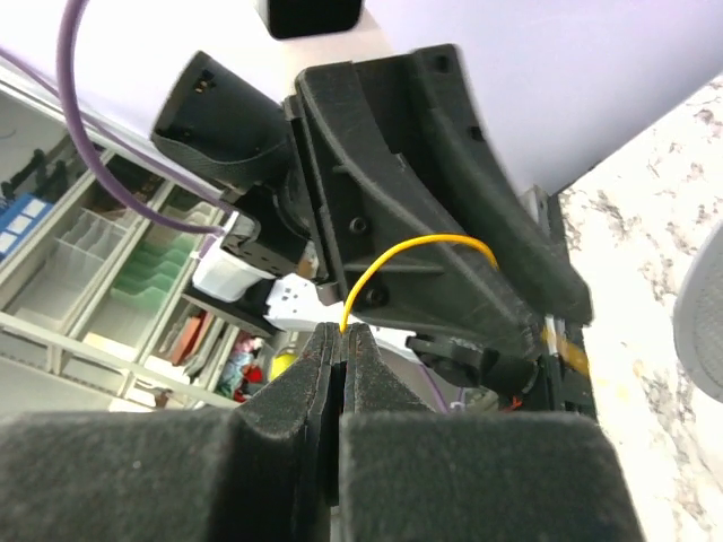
### I want to know how far pixel (681, 518) is from the camera. [inches] Leave out the unit.
12.3

### I want to know how far pixel (506, 45) is from the camera. [inches] Leave out the unit.
20.2

### I want to know how far pixel (482, 64) is from the camera. [inches] Leave out the unit.
21.1

